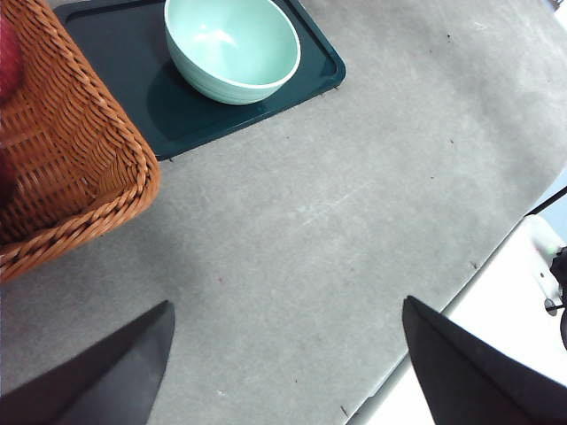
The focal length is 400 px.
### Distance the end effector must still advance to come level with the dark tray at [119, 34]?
The dark tray at [119, 34] is 29.6 centimeters ahead.

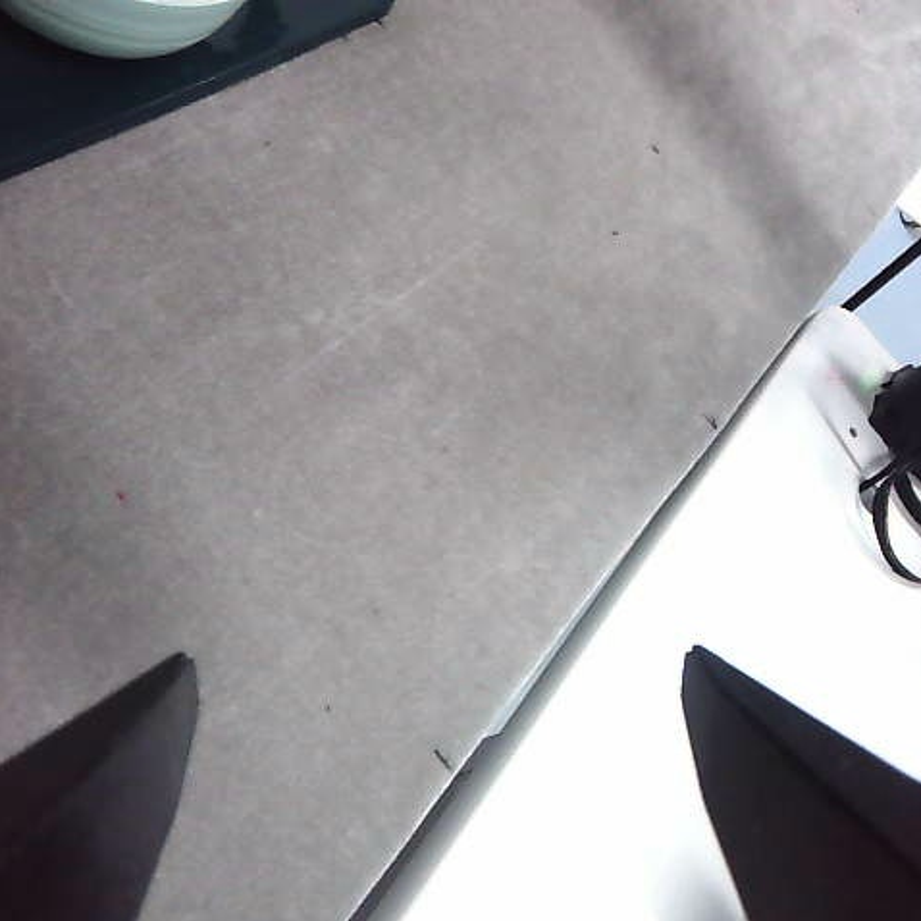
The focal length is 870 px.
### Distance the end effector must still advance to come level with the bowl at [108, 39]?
The bowl at [108, 39] is 23.0 centimeters ahead.

